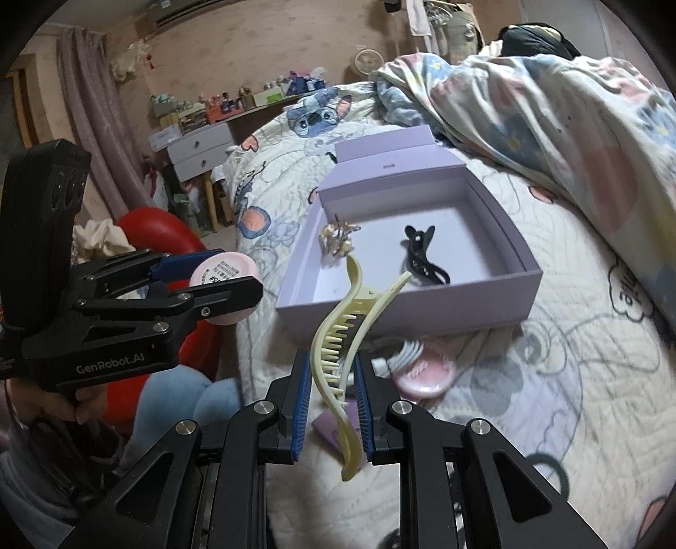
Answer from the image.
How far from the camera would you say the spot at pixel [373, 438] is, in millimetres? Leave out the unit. 65
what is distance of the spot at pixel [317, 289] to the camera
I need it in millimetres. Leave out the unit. 296
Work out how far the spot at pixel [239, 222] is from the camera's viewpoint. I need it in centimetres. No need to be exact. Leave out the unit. 46
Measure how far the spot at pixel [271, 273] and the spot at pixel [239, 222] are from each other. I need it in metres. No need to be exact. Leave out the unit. 0.20
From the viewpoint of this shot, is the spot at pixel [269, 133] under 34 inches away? yes
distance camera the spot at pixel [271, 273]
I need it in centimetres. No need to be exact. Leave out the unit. 32
